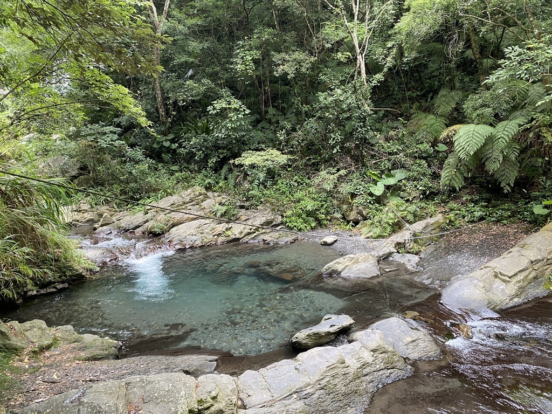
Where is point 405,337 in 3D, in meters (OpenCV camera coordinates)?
(1.45, 1.45, 3.17)

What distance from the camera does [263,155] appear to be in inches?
404

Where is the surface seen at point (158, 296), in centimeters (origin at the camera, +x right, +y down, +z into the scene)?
(-218, 165, 525)

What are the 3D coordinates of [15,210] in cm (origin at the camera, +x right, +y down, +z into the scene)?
(-372, 5, 407)

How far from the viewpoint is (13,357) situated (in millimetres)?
2783

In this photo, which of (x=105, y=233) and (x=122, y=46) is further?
(x=105, y=233)

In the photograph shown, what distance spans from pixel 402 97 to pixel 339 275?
898 cm

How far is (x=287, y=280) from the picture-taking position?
5625mm

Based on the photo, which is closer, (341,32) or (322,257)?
(322,257)

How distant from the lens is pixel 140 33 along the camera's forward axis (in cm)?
266

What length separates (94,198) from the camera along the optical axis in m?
11.2

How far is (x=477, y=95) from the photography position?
688 centimetres

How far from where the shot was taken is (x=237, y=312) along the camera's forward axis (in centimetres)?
448

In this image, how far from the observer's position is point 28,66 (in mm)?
4770

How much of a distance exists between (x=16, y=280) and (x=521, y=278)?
7680mm

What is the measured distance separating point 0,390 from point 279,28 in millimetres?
13898

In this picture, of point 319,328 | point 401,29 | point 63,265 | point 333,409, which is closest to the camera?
point 333,409

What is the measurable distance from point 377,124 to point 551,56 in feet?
18.5

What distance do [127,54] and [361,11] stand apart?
1202 cm

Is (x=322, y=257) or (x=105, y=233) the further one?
(x=105, y=233)

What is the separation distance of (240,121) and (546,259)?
9.83m

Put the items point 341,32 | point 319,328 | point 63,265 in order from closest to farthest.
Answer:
1. point 319,328
2. point 63,265
3. point 341,32

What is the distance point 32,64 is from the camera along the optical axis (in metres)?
4.73
